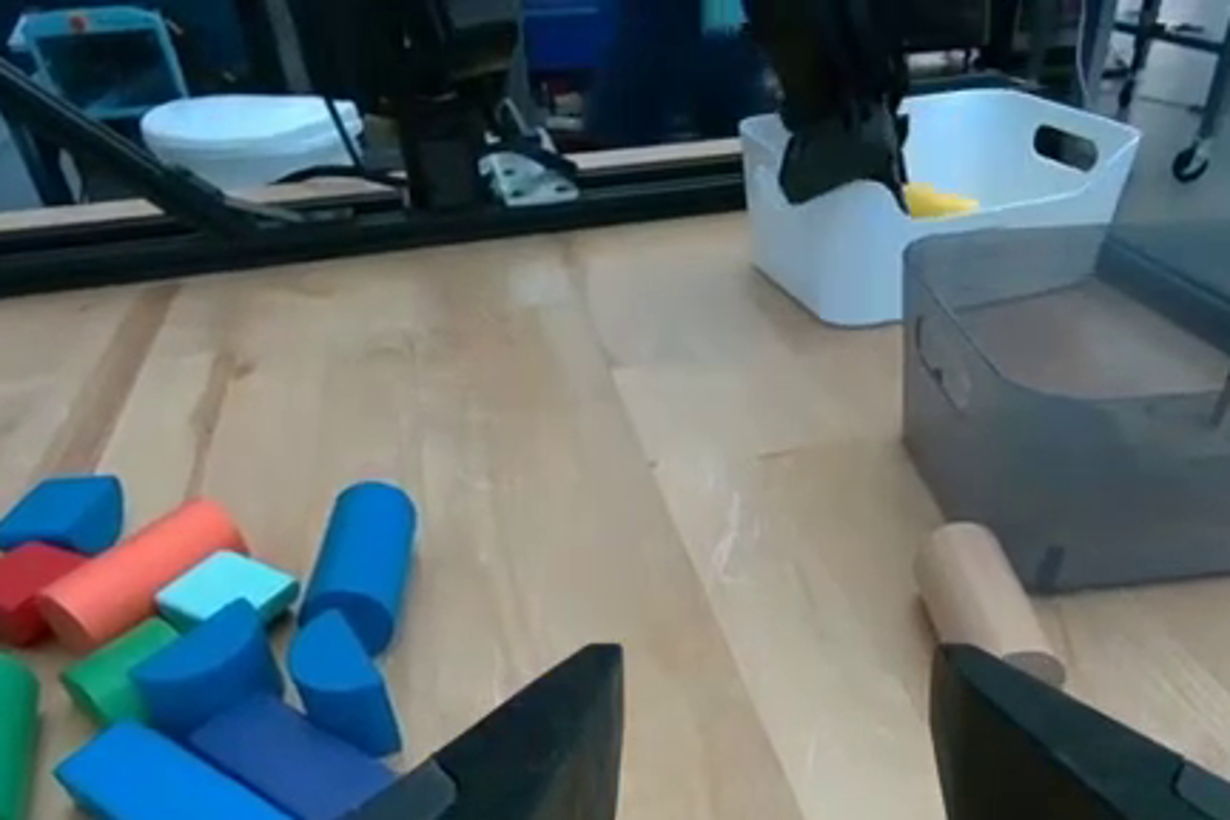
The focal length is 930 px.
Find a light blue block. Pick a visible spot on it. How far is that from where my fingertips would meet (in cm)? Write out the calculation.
Where the fingertips would meet: pixel (776, 673), depth: about 10.9 cm
Light blue block: pixel (232, 579), depth: about 31.4 cm
Ahead = object depth - fingertip depth = 31.4 - 10.9 = 20.5 cm
Right of the fingertips: about -16.6 cm
Down from the fingertips: about 0.3 cm
Total distance = sqrt(ahead^2 + right^2 + down^2) = sqrt(20.5^2 + (-16.6)^2 + 0.3^2) = 26.4 cm
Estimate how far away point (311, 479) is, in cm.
39.5
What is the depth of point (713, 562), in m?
0.344
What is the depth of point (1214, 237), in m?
0.415
